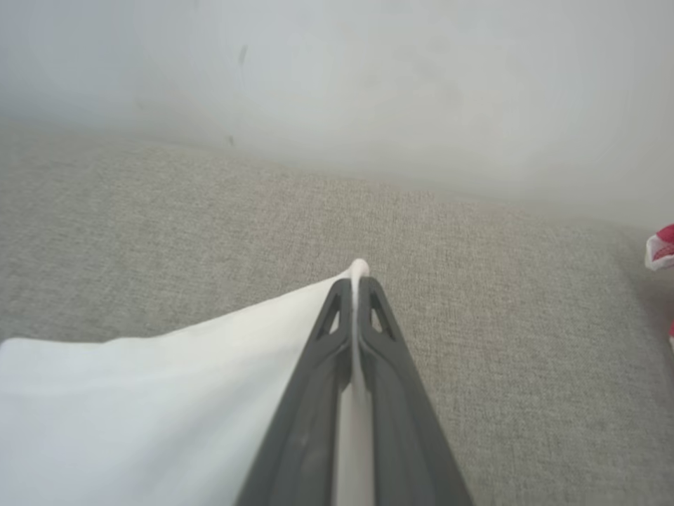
- i need the depth for the point at [654, 180]
Roughly is fine.
- ~310 mm
- How far does the camera sit from the point at [520, 440]? Roughly is fine.
- ~115 mm
- Tell me: the point at [659, 22] or the point at [175, 292], which is nearer the camera?
- the point at [175, 292]
